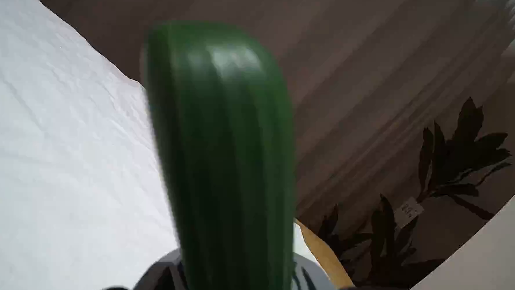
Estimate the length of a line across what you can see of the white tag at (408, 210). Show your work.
Actual size ≈ 12.2 cm
Endpoints: (395, 221), (418, 203)
Size in the image = √((418 − 395)² + (221 − 203)²) = 29 px
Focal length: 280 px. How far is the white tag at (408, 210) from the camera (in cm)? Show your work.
Depth = focal length × actual size ÷ size in the image = 280 × 12.2 ÷ 29 = 117.8 cm
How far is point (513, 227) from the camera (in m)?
0.610
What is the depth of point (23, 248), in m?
0.117
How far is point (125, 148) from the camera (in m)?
0.261
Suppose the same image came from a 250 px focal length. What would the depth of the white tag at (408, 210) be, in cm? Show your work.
Depth = focal length × actual size ÷ size in the image = 250 × 12.2 ÷ 29 = 105.2 cm
